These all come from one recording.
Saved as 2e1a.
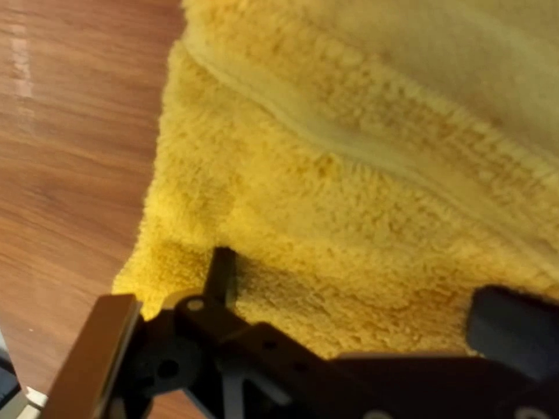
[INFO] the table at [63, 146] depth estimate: 8 in
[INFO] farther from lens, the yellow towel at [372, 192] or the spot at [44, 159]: the spot at [44, 159]
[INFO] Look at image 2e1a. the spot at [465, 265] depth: 5 in
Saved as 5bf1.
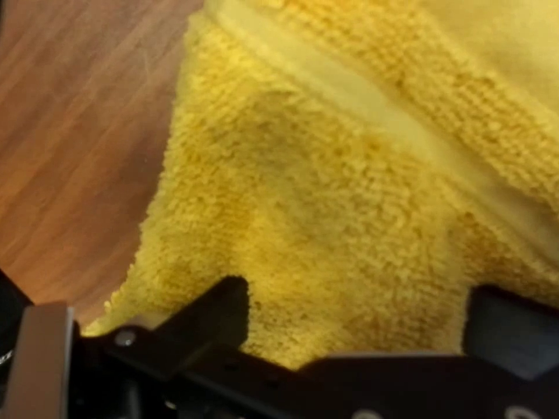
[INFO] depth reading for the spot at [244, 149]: 5 in
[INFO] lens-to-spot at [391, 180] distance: 5 in
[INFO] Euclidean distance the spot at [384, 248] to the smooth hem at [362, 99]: 2 in
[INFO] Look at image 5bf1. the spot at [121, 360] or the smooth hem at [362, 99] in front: the spot at [121, 360]
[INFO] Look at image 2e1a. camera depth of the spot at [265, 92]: 5 in
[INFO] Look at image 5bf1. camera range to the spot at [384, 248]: 5 in
